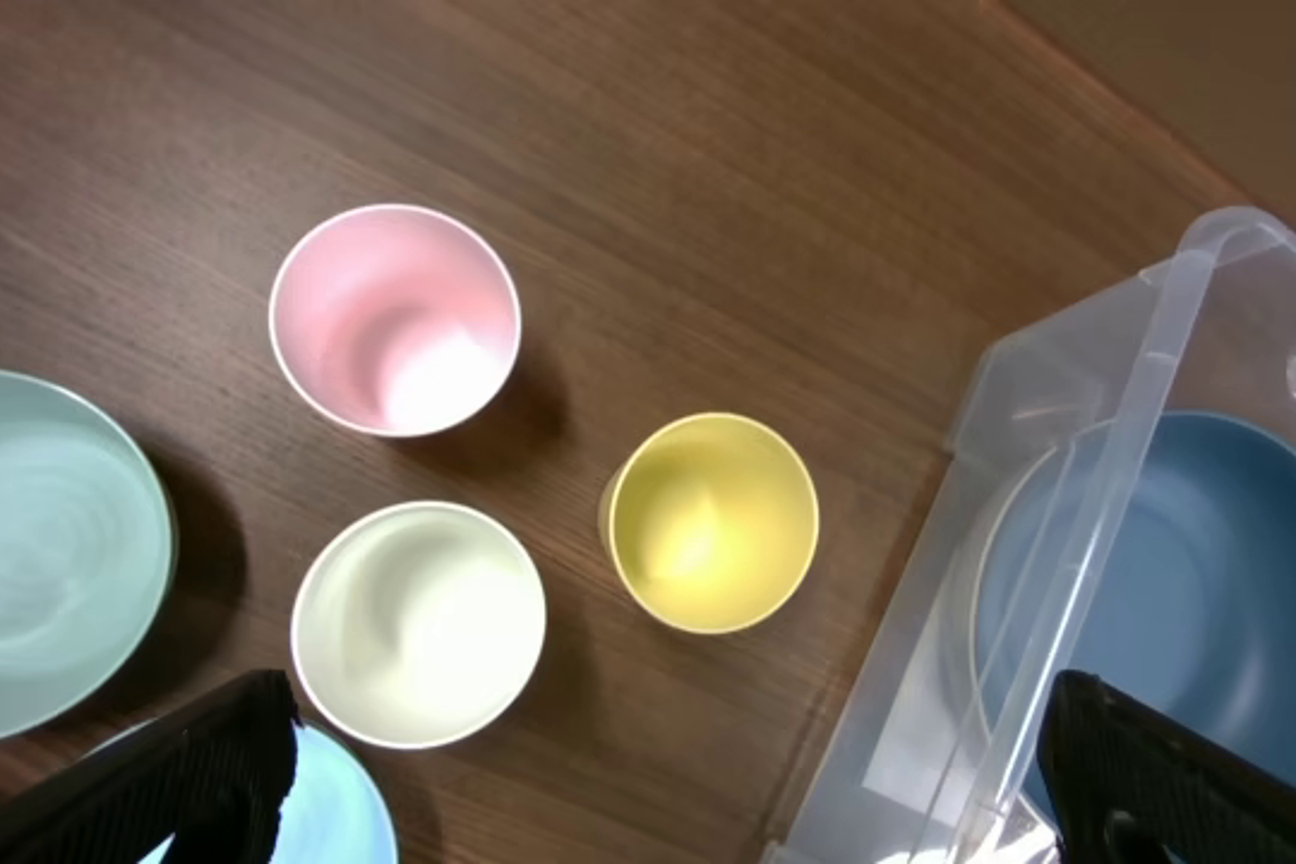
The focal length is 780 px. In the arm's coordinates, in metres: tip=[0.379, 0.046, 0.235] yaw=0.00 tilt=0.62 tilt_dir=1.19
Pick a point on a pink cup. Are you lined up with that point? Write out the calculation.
Pink cup: at (397, 315)
Spot straight below the gripper: (540, 593)
Offset right in the picture ≈ -0.056 m
Offset up in the picture ≈ 0.109 m
Picture right, in the arm's axes = (cos(yaw), sin(yaw)) = (cos(0.00), sin(0.00)) = (1.000, 0.000)
Picture up, in the arm's axes = (-sin(yaw), cos(yaw)) = (0.000, 1.000)
Move = offset right × picture right + offset up × picture up = -0.056 × (1.000, 0.000) + 0.109 × (0.000, 1.000) = (-0.056, 0.109) m
New position = tip + move = (0.379, 0.046) + (-0.056, 0.109) = (0.323, 0.155) m
Distance to move = √((-0.056)² + 0.109²) = 0.123 m
Lined up (within 0.02 m)? 0.123 ≥ 0.02, so no
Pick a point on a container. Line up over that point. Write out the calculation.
Container: at (1244, 334)
Spot straight below the gripper: (540, 593)
Offset right in the picture ≈ 0.288 m
Offset up in the picture ≈ 0.103 m
Picture right, in the arm's axes = (cos(yaw), sin(yaw)) = (cos(0.00), sin(0.00)) = (1.000, 0.000)
Picture up, in the arm's axes = (-sin(yaw), cos(yaw)) = (0.000, 1.000)
Move = offset right × picture right + offset up × picture up = 0.288 × (1.000, 0.000) + 0.103 × (0.000, 1.000) = (0.288, 0.103) m
New position = tip + move = (0.379, 0.046) + (0.288, 0.103) = (0.667, 0.149) m
Distance to move = √(0.288² + 0.103²) = 0.306 m
Lined up already (within 0.02 m)? 0.306 ≥ 0.02, so no
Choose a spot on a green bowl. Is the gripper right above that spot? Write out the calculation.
Green bowl: at (39, 536)
Spot straight below the gripper: (540, 593)
Offset right in the picture ≈ -0.180 m
Offset up in the picture ≈ 0.016 m
Picture right, in the arm's axes = (cos(yaw), sin(yaw)) = (cos(0.00), sin(0.00)) = (1.000, 0.000)
Picture up, in the arm's axes = (-sin(yaw), cos(yaw)) = (0.000, 1.000)
Move = offset right × picture right + offset up × picture up = -0.180 × (1.000, 0.000) + 0.016 × (0.000, 1.000) = (-0.180, 0.016) m
New position = tip + move = (0.379, 0.046) + (-0.180, 0.016) = (0.199, 0.062) m
Distance to move = √((-0.180)² + 0.016²) = 0.181 m
Lined up (within 0.02 m)? 0.181 ≥ 0.02, so no
